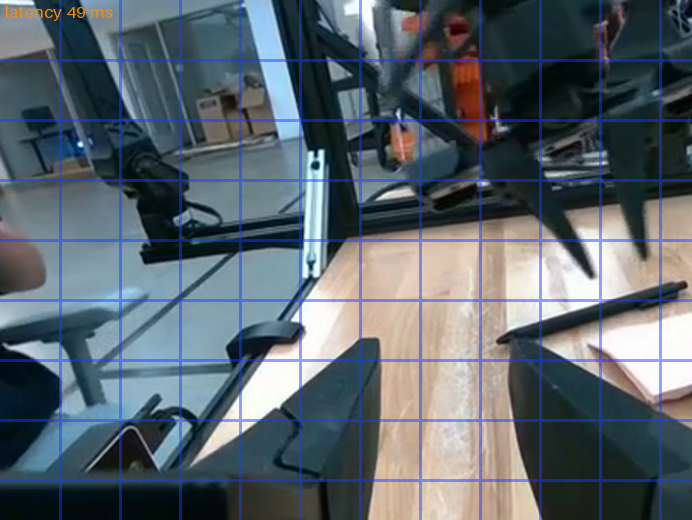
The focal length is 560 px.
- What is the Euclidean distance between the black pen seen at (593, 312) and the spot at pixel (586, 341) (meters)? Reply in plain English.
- 0.03 m or so.
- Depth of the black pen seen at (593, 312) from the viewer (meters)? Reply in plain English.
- That's 0.37 m.
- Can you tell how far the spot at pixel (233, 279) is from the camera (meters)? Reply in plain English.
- I'd estimate 3.03 m.
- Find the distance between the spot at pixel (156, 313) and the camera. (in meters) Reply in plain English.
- It's 2.77 m away.
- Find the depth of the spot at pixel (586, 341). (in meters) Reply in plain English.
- Estimated at 0.35 m.
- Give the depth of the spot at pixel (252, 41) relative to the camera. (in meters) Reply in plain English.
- The depth is 5.03 m.
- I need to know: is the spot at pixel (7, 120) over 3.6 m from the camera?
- Yep.
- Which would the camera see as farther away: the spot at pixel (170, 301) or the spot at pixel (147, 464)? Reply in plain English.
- Probably the spot at pixel (170, 301).
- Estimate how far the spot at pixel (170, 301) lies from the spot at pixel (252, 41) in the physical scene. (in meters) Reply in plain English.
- ~3.06 m
